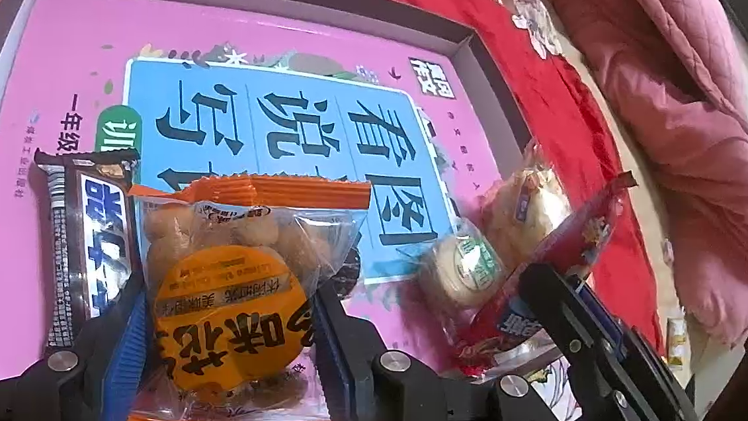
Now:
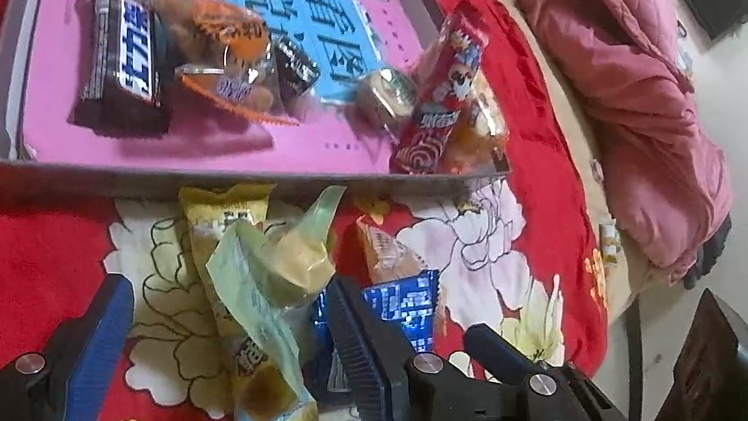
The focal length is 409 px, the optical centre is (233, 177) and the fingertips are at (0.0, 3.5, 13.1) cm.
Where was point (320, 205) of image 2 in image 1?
out of view
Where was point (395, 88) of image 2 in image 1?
[464, 260]
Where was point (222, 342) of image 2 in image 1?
out of view
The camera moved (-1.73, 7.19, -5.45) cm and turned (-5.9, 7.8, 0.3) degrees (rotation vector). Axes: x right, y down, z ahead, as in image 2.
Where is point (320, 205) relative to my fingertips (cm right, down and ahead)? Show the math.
Match in image 1: out of view, so can't triangulate
Depth by eye ≈ 17.3 cm
Right of the camera = (x − centre x) × depth / focal length = (320 − 233) × 17.3 / 409 = 3.7 cm
Down from the camera = (y − centre y) × depth / focal length = (205 − 177) × 17.3 / 409 = 1.2 cm
Offset = (right, down, depth) − fingertips = (3.7, 1.2, 17.3) − (0.0, 3.5, 13.1) = (3.7, -2.3, 4.2) cm
Between the fingers? no
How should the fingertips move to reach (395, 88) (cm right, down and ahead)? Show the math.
Match in image 1: (464, 260)
Lens distortion: too large to triangulate
Depth by eye ≈ 22.9 cm
Right of the camera ≈ 9.7 cm
Down from the camera ≈ -5.4 cm
Offset = (right, down, depth) − fingertips = (9.7, -5.4, 22.9) − (0.0, 3.5, 13.1) = (9.7, -8.9, 9.8) cm
Between the fingers? no
